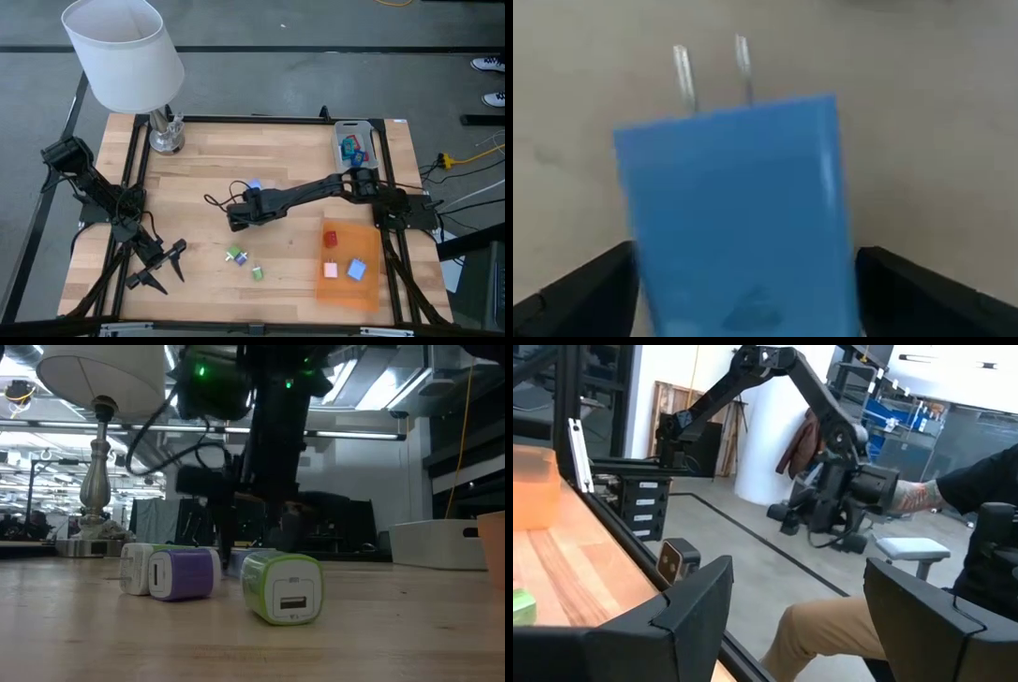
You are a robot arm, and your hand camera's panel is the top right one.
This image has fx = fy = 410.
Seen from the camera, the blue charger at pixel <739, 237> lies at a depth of 8.9 centimeters.
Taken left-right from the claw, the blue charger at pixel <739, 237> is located 0.5 centimeters to the left.
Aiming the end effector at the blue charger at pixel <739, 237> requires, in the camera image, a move up.
